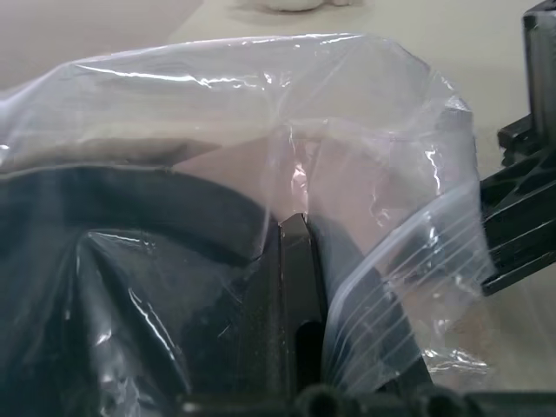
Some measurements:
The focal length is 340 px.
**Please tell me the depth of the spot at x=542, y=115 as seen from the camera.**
It's 0.112 meters away.

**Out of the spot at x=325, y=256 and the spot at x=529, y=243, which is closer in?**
The spot at x=325, y=256, by the look of it.

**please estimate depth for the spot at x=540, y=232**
0.099 meters from the camera.

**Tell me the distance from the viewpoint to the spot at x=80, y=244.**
0.150 meters.

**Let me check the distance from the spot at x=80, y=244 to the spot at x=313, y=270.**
My estimate is 0.124 meters.

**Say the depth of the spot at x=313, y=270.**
About 0.070 meters.

